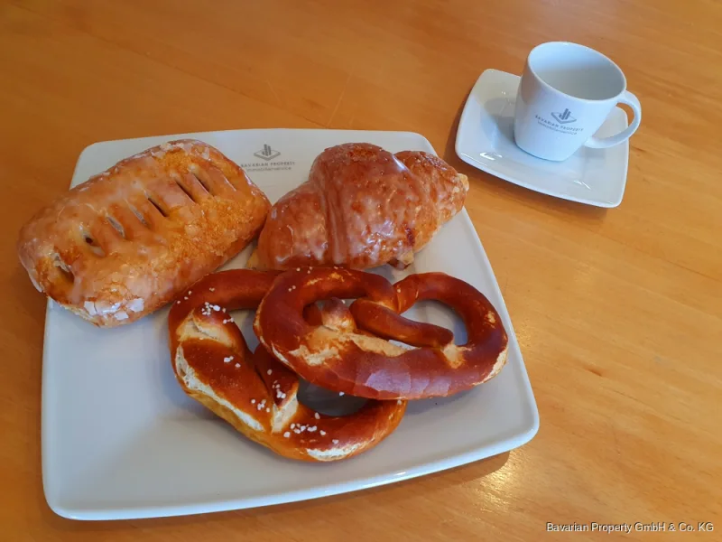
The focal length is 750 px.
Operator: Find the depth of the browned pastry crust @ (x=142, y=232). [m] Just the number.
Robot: 0.434
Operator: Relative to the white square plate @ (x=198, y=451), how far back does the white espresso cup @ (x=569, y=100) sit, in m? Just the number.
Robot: 0.127
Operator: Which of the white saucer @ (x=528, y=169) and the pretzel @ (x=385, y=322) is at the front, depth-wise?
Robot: pretzel
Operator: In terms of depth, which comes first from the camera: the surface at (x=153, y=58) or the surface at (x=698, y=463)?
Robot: surface at (x=698, y=463)
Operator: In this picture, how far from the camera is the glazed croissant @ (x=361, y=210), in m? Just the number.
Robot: 0.445
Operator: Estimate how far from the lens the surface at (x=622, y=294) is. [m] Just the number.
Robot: 0.512
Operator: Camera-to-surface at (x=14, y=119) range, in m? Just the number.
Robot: 0.546
